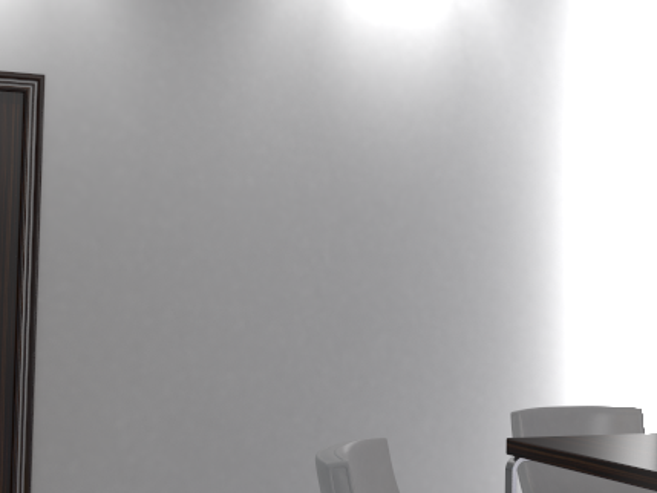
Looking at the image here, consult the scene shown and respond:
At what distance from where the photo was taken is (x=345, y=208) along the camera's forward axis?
20.7ft

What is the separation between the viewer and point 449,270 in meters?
6.51

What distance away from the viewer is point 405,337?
252 inches

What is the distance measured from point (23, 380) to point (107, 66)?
1.38m

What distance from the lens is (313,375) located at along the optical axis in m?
6.23

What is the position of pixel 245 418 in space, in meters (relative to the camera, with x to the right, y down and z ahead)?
(-0.37, 0.77, 6.10)

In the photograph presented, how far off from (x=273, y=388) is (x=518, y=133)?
176 cm

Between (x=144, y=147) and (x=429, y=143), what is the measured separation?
1.39 meters

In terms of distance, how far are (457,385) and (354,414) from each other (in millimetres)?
549

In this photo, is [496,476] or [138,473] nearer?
[138,473]

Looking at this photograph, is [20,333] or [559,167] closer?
[20,333]

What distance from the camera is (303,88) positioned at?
6.23 meters

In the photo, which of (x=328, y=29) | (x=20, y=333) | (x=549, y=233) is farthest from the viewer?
(x=549, y=233)

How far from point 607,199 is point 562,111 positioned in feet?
1.69

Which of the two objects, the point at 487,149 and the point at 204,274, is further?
the point at 487,149

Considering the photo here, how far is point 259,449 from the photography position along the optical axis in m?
6.13

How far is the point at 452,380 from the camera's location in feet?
21.3

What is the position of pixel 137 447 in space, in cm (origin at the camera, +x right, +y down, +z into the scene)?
(-82, 87, 592)

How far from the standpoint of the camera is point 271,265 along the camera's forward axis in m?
6.16

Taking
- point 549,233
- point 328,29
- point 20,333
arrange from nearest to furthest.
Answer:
point 20,333
point 328,29
point 549,233

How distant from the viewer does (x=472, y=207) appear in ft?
21.5

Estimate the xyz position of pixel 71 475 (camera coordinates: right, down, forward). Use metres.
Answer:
(-1.08, 0.97, 5.81)

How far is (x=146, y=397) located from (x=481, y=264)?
69.1 inches
